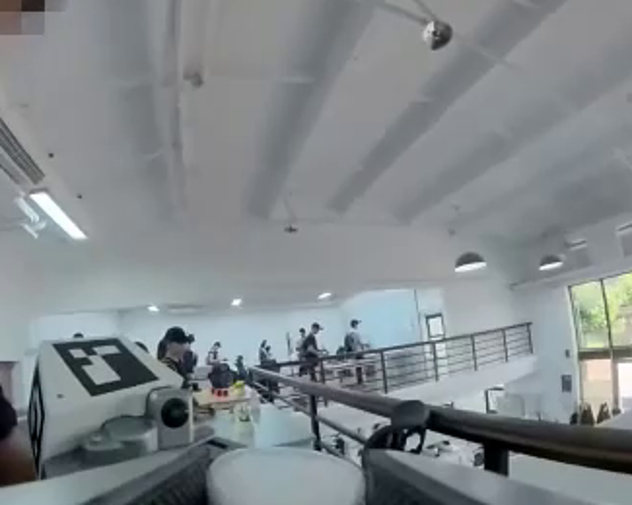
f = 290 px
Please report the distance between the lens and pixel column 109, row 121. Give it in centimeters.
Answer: Approx. 250 cm.
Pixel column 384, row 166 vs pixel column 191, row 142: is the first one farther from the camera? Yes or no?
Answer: Yes.
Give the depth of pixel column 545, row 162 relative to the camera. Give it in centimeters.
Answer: Approx. 408 cm.
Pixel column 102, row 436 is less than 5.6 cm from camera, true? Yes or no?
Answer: No.
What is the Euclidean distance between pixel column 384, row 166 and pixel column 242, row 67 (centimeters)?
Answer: Approx. 243 cm.
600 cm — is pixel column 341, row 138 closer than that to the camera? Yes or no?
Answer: Yes.
